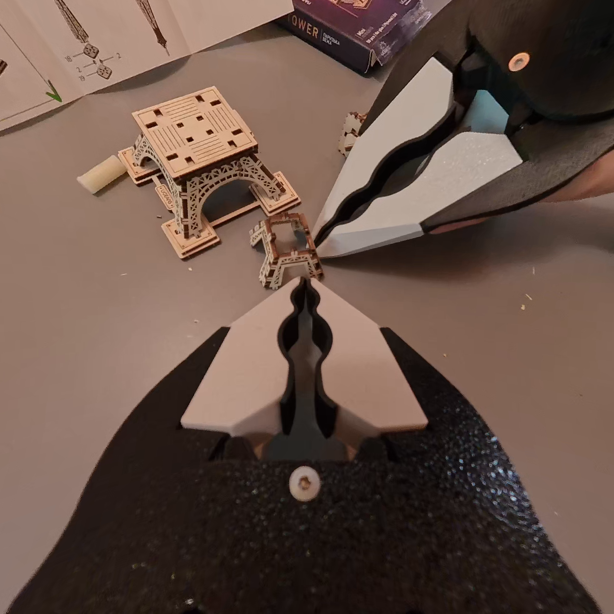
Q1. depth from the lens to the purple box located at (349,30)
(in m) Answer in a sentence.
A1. The estimated depth of the purple box located at (349,30) from the camera is 0.197 m.

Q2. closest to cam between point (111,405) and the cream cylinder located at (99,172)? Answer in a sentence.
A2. Between point (111,405) and the cream cylinder located at (99,172), the lens is nearest to point (111,405).

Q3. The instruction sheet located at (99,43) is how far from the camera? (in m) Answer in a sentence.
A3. The distance between the lens and the instruction sheet located at (99,43) is 0.162 m.

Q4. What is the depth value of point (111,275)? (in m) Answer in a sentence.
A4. Relative to the camera, point (111,275) sits at a depth of 0.145 m.

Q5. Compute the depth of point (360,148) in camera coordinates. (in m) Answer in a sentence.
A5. The distance from the camera to point (360,148) is 0.131 m.

